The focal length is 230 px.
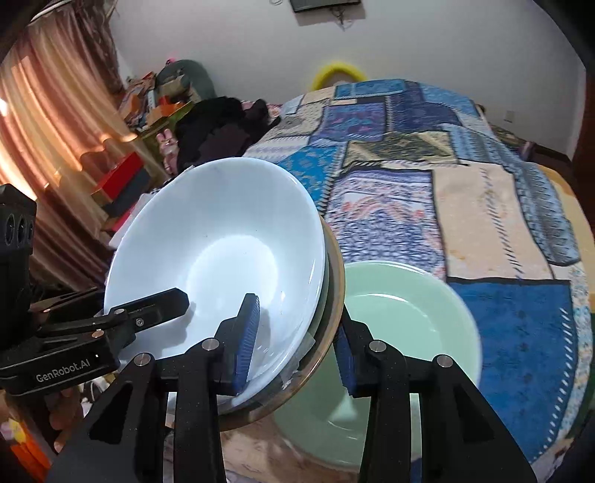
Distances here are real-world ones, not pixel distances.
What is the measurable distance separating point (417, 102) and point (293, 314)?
2.219 ft

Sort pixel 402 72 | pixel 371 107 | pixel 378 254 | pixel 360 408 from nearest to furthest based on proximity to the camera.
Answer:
pixel 360 408
pixel 378 254
pixel 371 107
pixel 402 72

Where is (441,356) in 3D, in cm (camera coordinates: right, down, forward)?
(5.6, 4.1, 6.5)

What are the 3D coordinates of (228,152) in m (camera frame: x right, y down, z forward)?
(-0.188, -0.282, 0.630)

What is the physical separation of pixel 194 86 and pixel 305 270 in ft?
5.557

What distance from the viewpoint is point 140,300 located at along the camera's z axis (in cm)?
11.5

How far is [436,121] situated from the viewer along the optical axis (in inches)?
15.95

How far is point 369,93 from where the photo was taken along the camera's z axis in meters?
0.591

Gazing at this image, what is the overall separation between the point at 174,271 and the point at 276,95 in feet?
5.202

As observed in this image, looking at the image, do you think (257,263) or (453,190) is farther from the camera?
(453,190)

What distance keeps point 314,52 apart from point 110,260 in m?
1.944

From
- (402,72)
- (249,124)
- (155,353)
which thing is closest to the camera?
(155,353)

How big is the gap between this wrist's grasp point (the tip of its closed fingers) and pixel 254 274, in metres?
0.033

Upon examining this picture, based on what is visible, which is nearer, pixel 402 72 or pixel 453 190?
pixel 453 190

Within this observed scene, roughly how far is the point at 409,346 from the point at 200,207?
20.1cm

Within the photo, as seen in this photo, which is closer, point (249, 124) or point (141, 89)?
point (249, 124)

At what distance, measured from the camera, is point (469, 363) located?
0.402 feet

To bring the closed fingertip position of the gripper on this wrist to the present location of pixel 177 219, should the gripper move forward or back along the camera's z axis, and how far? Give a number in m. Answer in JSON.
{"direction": "forward", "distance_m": 0.023}

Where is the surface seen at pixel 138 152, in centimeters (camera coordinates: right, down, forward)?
(-108.1, -66.8, 126.6)

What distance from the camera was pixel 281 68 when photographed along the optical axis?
3.792 ft

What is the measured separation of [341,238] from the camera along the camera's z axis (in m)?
0.272

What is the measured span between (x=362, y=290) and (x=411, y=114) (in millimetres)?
524

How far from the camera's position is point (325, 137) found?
47.9cm

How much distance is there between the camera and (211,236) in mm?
160

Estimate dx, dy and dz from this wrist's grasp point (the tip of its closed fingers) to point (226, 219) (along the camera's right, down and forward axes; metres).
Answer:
(-0.046, -0.056, 0.027)

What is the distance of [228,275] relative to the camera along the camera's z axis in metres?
0.148

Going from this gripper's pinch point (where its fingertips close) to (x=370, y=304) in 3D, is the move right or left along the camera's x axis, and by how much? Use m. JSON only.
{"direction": "right", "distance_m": 0.073}
